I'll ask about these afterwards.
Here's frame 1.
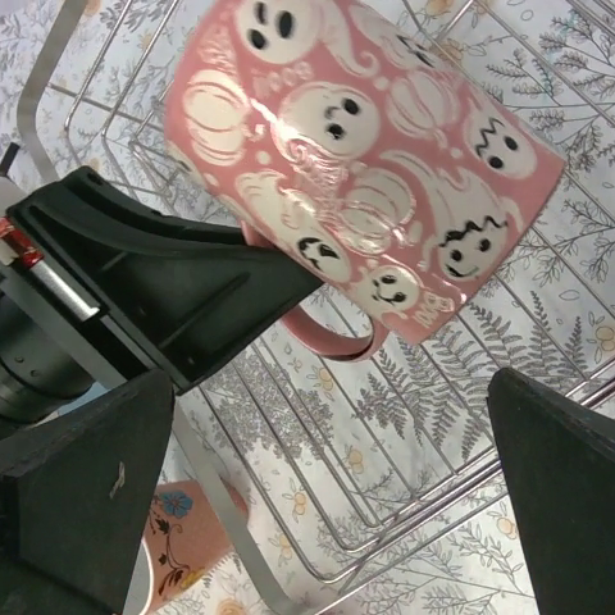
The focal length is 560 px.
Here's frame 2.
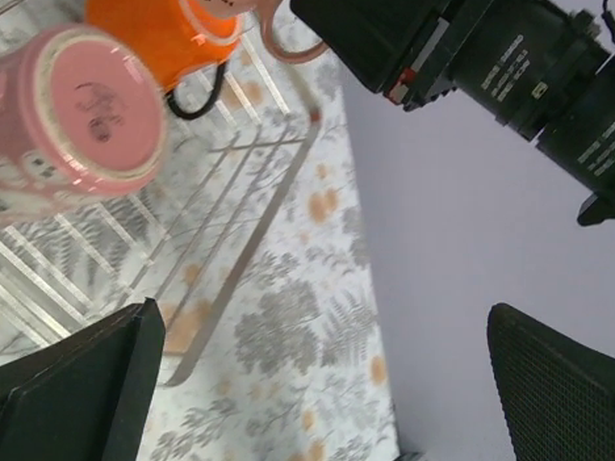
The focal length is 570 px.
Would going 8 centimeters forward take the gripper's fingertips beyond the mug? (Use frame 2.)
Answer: no
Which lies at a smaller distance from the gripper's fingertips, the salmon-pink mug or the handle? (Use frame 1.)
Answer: the salmon-pink mug
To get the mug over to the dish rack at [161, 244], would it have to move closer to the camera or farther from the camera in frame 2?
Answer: farther
